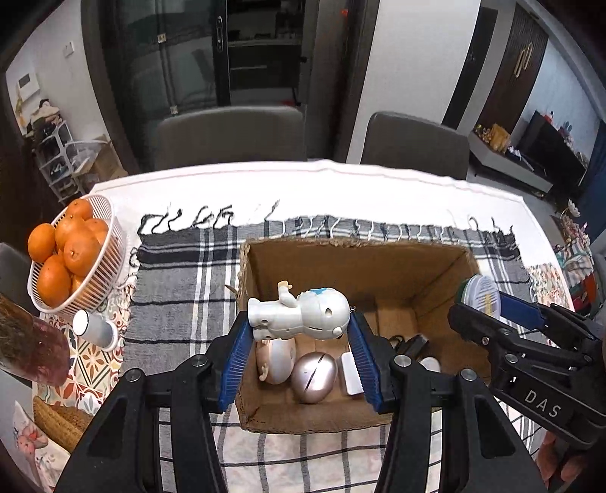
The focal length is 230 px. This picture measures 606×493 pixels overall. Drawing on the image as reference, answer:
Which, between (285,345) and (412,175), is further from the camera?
(412,175)

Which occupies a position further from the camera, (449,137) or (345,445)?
(449,137)

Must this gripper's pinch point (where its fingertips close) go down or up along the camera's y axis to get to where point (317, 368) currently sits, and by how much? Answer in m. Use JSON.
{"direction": "down", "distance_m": 0.089}

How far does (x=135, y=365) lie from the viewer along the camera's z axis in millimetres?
248

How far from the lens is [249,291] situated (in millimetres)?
184

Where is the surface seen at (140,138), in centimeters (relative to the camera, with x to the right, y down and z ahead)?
(-112.0, -83.1, 118.6)

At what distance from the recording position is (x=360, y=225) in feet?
1.339

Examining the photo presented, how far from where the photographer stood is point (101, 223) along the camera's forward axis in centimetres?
31.7

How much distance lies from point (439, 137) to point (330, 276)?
0.580 meters

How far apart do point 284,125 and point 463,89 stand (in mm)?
2972

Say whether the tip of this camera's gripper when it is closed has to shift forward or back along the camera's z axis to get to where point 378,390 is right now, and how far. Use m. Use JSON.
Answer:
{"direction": "back", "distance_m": 0.063}

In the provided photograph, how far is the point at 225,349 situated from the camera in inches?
3.43

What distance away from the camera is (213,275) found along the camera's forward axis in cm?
33.6

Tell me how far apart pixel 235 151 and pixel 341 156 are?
1.097m

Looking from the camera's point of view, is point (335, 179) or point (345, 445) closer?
point (345, 445)

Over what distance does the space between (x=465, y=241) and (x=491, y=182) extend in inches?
98.29

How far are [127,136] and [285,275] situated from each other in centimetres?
171.7

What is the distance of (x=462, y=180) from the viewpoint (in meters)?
0.586

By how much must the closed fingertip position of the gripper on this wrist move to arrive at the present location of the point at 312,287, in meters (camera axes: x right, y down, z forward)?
(0.014, -0.001, 0.137)

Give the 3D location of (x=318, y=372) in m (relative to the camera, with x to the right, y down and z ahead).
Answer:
(0.020, 0.128, 0.237)

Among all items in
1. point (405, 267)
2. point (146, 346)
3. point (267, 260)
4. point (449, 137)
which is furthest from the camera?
point (449, 137)

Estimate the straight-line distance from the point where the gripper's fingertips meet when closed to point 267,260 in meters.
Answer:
0.093

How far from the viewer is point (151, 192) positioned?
428 mm

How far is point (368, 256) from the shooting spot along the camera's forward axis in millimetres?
214

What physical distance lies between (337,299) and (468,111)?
3.121 meters

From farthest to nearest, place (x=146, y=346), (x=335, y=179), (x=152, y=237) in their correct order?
(x=335, y=179), (x=152, y=237), (x=146, y=346)

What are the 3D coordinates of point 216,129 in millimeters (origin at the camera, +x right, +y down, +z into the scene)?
(-189, -290, 444)
